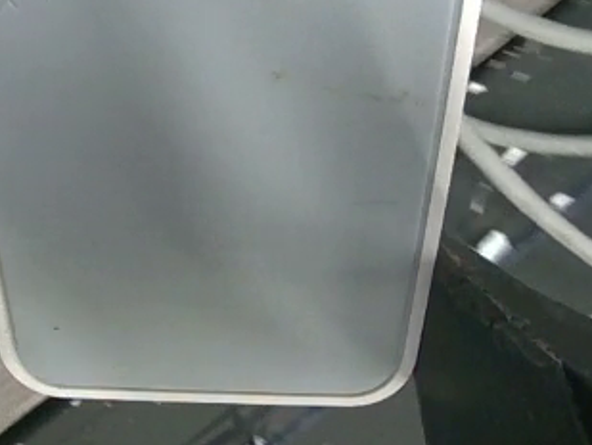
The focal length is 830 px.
### What's the camera's distance to pixel 261,68? Give it in inches. Roughly is fine. Number only.
4

### Is it the case that pixel 313,432 is closer to the camera than pixel 184,100? Answer yes or no.
No

### Pixel 60,119 to pixel 205,376, how far? Give it in inches. Roughly is fine. Number only.
2

